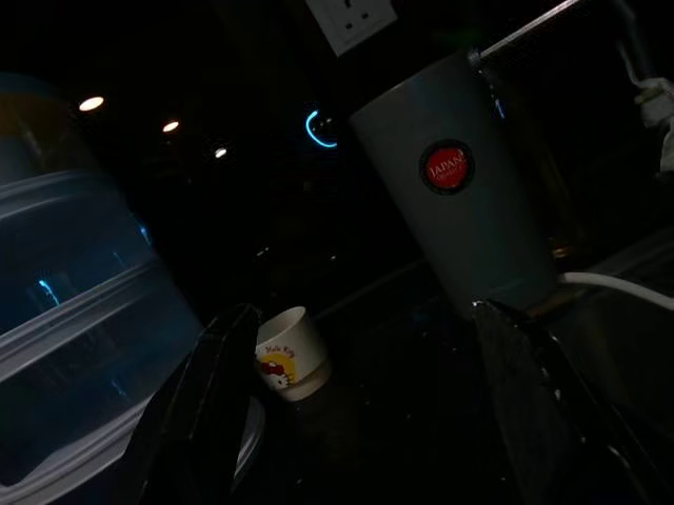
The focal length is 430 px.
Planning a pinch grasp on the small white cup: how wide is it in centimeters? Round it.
roughly 8 centimeters
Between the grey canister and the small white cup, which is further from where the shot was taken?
the small white cup
